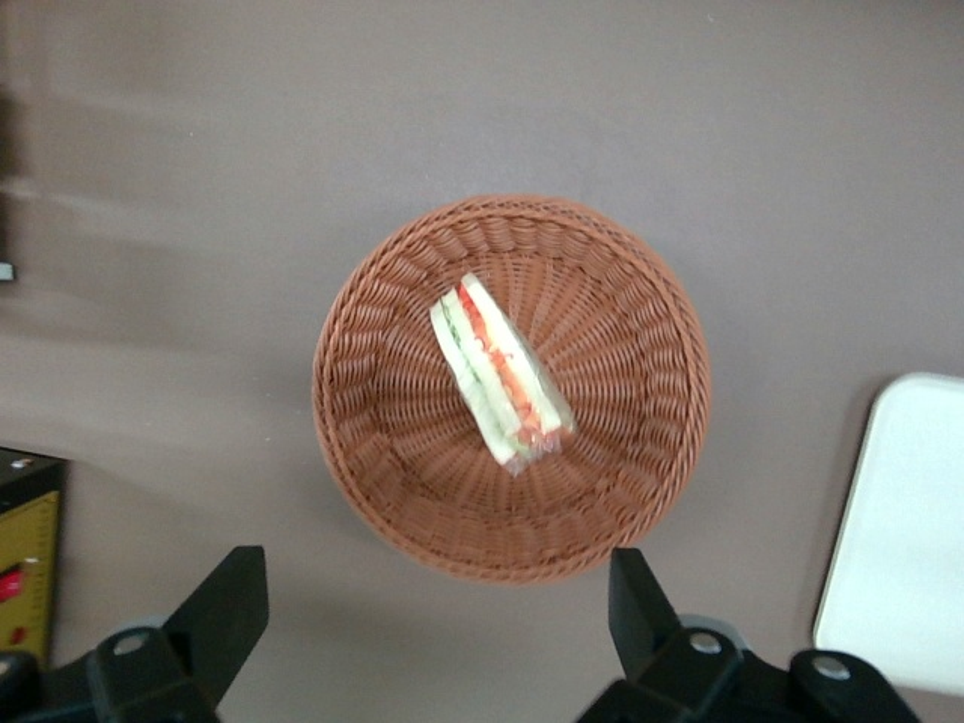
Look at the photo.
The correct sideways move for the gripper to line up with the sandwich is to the right.
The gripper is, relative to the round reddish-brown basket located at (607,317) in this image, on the left.
